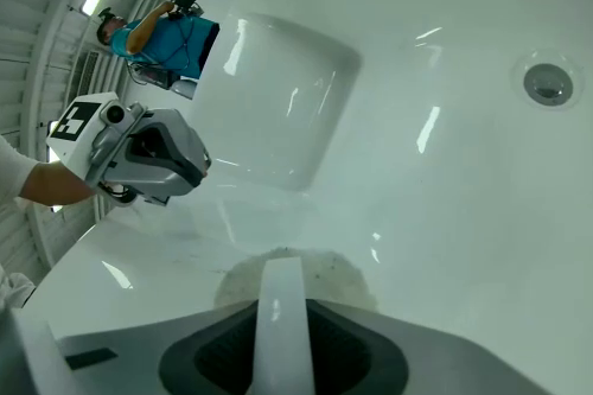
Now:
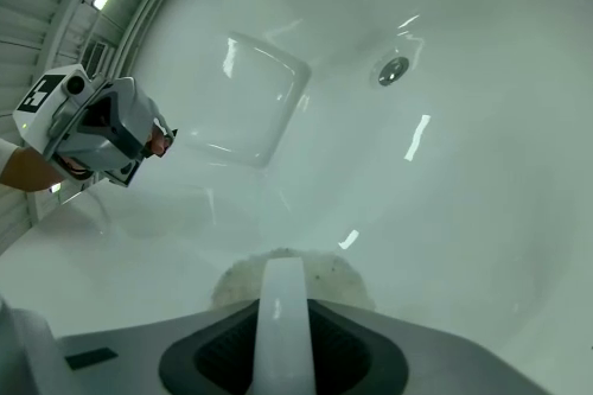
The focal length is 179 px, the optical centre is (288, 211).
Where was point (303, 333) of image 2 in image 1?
on the gripper
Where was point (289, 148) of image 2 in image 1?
[349, 168]
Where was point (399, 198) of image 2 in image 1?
out of view
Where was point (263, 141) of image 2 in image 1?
[299, 154]
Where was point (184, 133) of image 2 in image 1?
hidden
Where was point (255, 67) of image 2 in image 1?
[281, 54]
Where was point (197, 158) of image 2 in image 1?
[209, 180]
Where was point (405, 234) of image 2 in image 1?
out of view
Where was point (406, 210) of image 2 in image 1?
out of view
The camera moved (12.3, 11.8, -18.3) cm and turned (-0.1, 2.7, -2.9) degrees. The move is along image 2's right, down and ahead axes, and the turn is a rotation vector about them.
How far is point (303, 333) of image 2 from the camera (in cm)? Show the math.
In image 1: it moves with the camera, so can't triangulate
Depth by eye ~ 7.8 cm
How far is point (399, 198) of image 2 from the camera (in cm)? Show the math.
In image 1: out of view, so can't triangulate
Depth by eye ~ 20.5 cm
